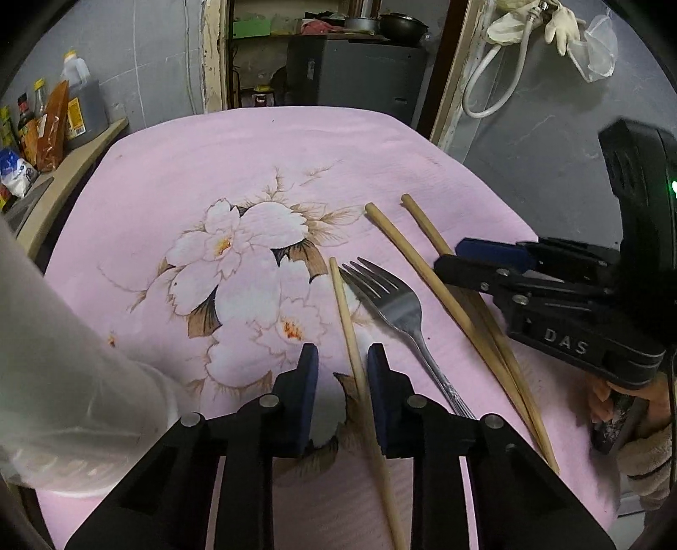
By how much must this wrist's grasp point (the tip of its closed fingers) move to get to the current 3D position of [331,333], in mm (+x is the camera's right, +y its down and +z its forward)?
(-4, -10, 3)

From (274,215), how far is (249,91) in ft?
5.60

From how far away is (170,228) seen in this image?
0.16 metres

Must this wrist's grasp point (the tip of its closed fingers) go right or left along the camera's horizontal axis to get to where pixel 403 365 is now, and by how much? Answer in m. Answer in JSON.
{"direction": "right", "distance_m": 0.033}

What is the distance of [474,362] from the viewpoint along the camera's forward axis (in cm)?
13.2

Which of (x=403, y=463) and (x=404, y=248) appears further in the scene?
(x=404, y=248)

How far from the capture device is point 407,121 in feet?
3.40

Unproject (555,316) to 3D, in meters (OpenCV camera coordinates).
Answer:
(0.097, 0.014, 0.086)

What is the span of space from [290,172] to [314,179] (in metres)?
0.02

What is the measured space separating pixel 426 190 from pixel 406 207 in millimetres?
44

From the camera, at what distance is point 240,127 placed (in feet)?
0.84

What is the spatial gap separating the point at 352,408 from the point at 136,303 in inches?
5.54

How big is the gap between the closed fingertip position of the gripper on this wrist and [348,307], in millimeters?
27

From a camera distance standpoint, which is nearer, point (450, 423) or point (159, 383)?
point (450, 423)

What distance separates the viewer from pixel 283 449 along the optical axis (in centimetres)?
6.4

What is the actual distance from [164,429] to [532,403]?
19.0 cm

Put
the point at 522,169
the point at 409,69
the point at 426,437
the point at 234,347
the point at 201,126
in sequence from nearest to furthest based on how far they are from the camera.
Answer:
the point at 426,437
the point at 234,347
the point at 201,126
the point at 522,169
the point at 409,69

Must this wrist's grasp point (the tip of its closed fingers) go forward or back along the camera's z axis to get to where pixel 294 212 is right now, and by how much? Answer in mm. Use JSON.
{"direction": "forward", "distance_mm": 53}

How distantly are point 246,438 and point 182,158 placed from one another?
10.69 inches

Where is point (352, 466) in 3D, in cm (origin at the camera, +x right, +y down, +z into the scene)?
(0.5, 8.0, 9.5)

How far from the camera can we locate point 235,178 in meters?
0.20

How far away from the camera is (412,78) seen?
843 mm

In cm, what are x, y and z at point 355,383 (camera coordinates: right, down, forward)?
(0.7, 4.7, 12.0)

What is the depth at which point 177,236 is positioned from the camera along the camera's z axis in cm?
15.8

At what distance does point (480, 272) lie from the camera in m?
0.13

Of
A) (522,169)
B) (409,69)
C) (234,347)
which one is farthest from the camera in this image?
(409,69)

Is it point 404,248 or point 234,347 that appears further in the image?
point 404,248
